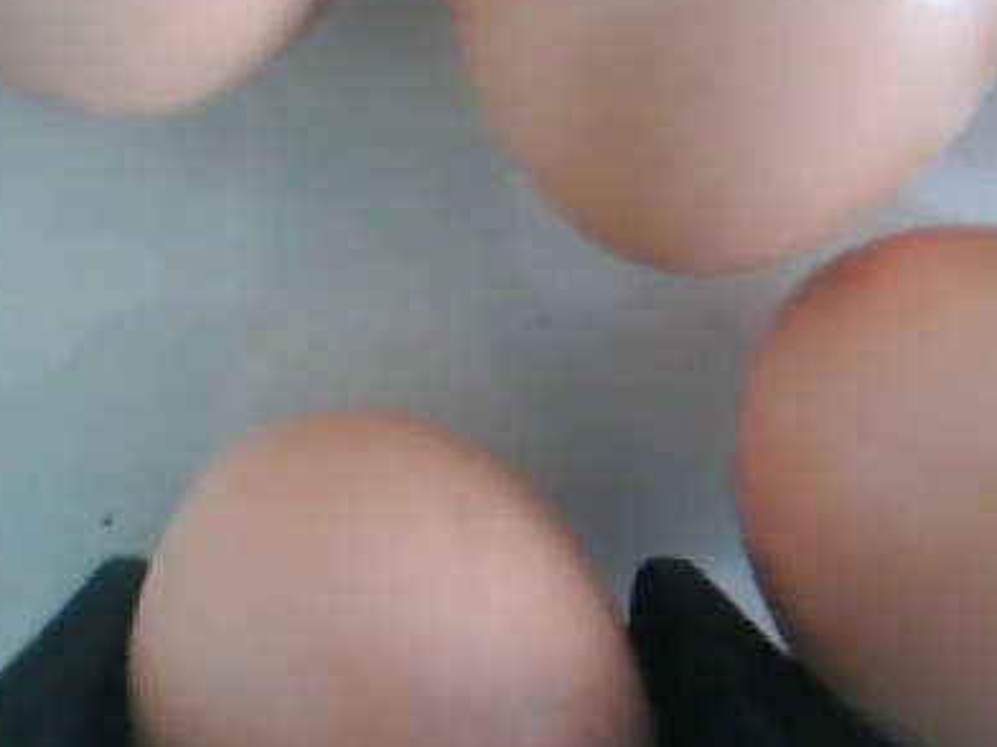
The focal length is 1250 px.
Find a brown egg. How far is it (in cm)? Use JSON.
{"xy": [395, 740], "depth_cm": 8.3}
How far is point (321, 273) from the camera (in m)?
0.13
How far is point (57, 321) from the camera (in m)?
0.13
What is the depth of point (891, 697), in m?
0.09
